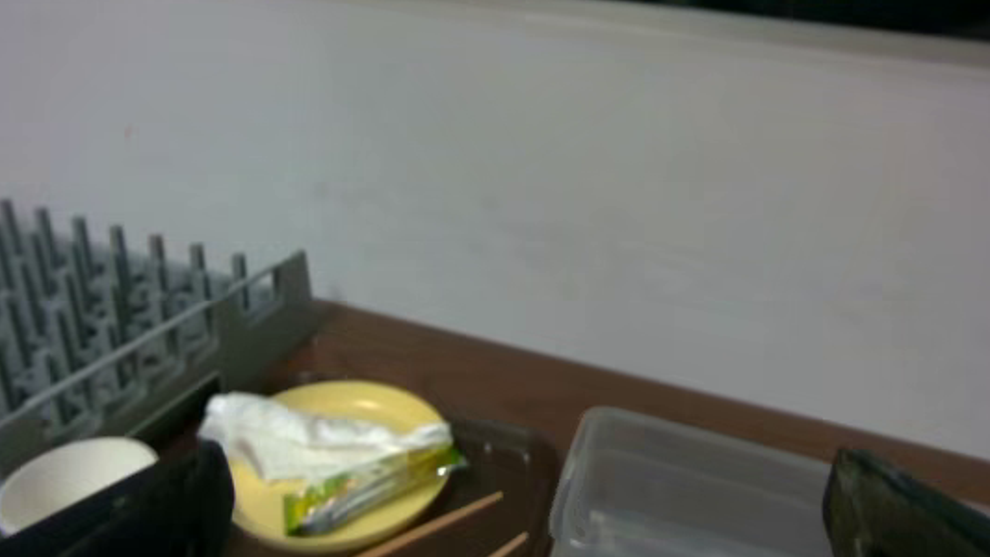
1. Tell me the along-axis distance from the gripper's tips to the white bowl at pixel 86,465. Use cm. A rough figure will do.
Roughly 20 cm.
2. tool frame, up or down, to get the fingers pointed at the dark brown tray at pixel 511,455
Down.
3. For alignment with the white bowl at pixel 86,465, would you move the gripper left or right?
Left.
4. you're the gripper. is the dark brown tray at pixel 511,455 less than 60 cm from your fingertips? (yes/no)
Yes.
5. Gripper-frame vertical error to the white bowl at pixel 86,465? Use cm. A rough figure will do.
Down: 18 cm.
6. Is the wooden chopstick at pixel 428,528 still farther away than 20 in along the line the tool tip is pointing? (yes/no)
No.
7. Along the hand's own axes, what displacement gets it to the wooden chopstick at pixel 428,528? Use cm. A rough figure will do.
Left: 7 cm, down: 28 cm, forward: 25 cm.
